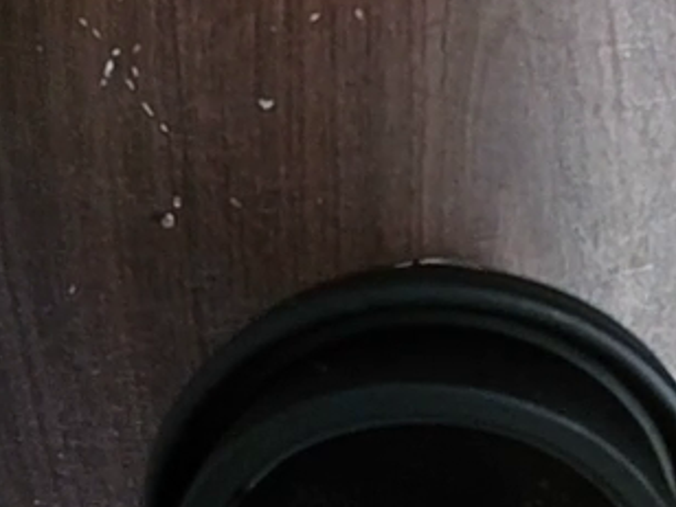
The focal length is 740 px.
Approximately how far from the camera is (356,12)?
0.654ft

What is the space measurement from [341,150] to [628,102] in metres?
0.083

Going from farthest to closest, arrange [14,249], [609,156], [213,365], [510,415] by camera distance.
[14,249], [609,156], [213,365], [510,415]

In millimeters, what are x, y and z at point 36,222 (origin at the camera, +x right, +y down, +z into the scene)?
(-94, -9, 218)

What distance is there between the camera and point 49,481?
23.1cm

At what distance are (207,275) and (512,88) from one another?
10.2 cm

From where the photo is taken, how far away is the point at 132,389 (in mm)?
223

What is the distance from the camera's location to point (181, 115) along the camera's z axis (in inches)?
8.22

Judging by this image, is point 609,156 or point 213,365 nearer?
point 213,365

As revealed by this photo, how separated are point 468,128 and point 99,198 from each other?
110 mm

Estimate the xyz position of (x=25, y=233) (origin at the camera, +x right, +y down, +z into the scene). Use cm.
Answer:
(-9.9, -0.6, 21.9)

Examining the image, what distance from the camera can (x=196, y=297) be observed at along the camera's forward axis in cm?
21.6

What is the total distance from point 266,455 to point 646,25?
167mm

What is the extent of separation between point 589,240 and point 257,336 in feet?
0.431

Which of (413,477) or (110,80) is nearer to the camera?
(413,477)

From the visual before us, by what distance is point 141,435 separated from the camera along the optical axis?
0.737 ft

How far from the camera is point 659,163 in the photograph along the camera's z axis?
196 millimetres

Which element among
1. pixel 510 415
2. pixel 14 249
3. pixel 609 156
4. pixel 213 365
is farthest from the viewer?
pixel 14 249

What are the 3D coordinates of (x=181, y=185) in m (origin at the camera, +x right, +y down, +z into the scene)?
(-0.046, -0.020, 0.212)

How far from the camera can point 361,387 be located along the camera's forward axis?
0.085m

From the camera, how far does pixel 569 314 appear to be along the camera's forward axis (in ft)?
0.301

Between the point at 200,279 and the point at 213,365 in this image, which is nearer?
the point at 213,365

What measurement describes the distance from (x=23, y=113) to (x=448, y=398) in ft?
0.597
